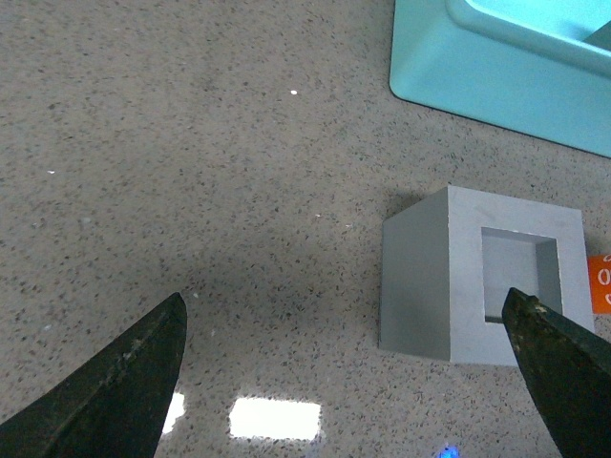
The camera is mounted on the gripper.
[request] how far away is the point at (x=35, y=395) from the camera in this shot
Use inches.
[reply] 7.8 inches
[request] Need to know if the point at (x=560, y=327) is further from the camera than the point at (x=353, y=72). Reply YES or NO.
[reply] NO
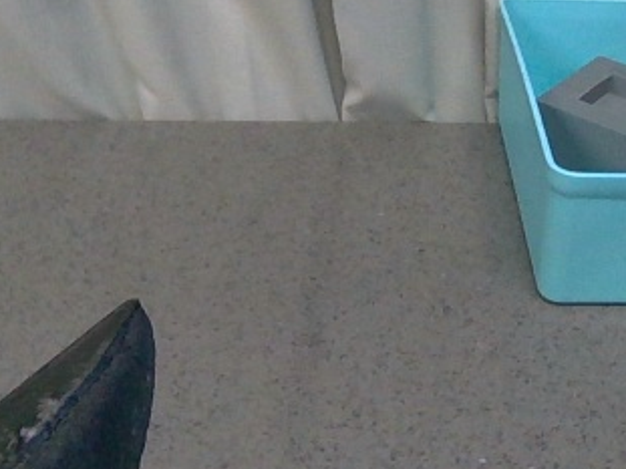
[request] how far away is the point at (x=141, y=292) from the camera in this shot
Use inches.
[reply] 19.8 inches
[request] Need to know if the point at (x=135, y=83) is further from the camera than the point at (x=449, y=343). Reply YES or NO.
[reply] YES
